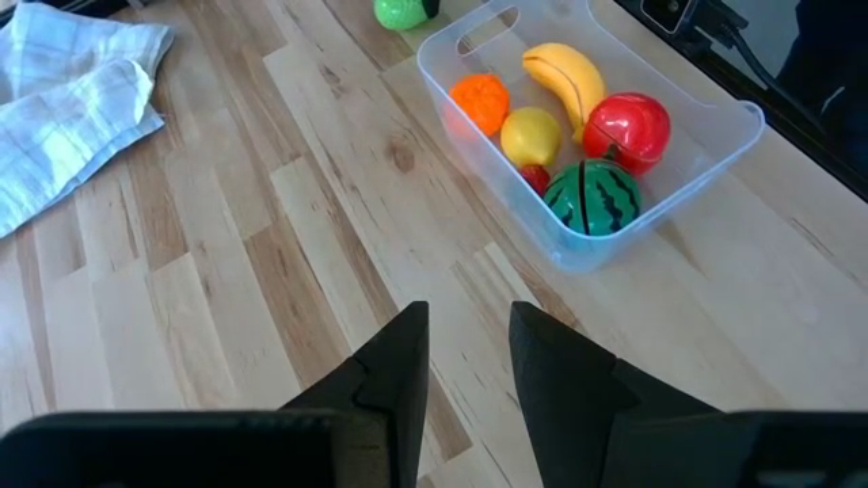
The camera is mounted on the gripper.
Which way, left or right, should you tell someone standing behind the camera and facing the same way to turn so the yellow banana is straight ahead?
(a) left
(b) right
b
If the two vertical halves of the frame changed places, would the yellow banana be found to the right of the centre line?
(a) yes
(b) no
b
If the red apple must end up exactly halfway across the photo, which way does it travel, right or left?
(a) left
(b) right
a
